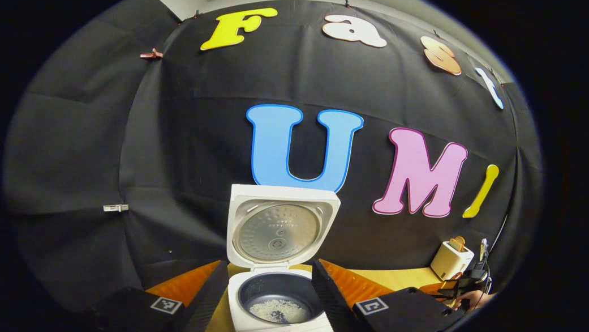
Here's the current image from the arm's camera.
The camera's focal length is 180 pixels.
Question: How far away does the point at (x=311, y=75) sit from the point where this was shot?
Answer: approx. 49.4 cm

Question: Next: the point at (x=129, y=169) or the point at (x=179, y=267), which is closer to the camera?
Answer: the point at (x=129, y=169)

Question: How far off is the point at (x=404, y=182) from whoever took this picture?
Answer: approx. 49.7 cm

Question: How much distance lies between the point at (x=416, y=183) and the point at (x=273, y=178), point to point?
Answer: approx. 46.2 cm

